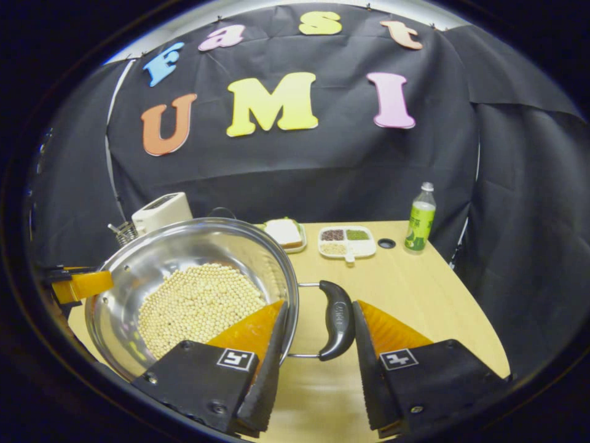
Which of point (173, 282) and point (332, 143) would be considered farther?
point (332, 143)

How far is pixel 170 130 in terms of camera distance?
66.2 cm

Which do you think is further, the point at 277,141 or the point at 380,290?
the point at 277,141

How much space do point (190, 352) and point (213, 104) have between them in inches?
35.81

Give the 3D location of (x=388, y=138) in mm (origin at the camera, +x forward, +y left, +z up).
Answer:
(657, -362, 382)

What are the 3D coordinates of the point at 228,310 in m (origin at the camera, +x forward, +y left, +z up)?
(0.200, 0.081, -0.116)

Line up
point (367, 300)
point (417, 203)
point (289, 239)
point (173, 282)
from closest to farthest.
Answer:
1. point (173, 282)
2. point (367, 300)
3. point (417, 203)
4. point (289, 239)

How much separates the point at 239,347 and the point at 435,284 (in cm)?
46.4

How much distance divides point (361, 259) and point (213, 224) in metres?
0.394

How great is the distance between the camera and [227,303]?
211 millimetres

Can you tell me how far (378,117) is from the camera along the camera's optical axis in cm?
62.0

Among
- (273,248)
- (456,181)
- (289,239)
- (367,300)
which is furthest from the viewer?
(456,181)

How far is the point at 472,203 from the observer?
65.9cm

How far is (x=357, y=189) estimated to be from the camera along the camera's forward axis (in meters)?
0.771

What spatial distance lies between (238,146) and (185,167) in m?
0.261

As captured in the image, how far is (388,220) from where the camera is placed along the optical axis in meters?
0.822

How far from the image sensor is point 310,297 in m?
0.388

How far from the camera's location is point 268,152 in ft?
2.440

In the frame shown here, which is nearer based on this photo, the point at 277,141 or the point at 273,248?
the point at 273,248

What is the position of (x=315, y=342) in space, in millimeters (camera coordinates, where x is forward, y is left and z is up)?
(276, -29, -232)

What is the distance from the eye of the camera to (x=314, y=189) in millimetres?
786

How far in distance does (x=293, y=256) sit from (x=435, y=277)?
38.5 cm

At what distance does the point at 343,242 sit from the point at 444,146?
66.5 cm
